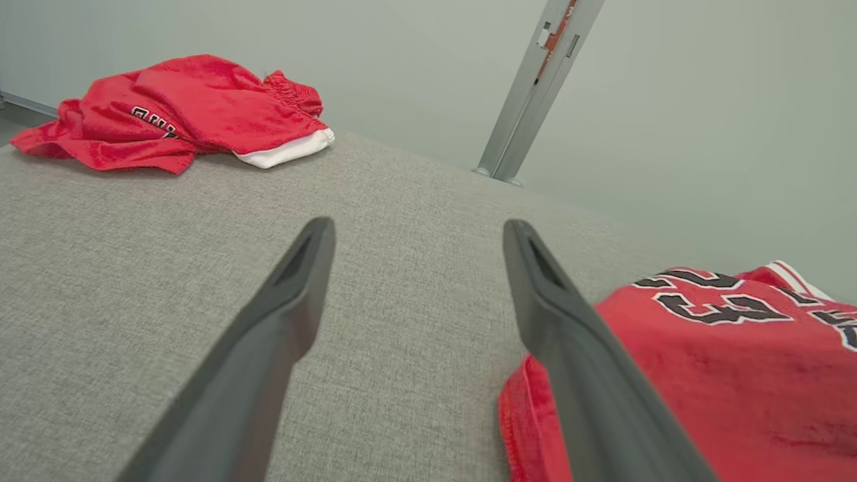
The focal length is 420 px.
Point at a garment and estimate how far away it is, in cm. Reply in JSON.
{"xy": [173, 111], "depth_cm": 31.6}
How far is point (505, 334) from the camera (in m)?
0.255
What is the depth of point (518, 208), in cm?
40.1
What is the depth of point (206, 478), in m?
0.051
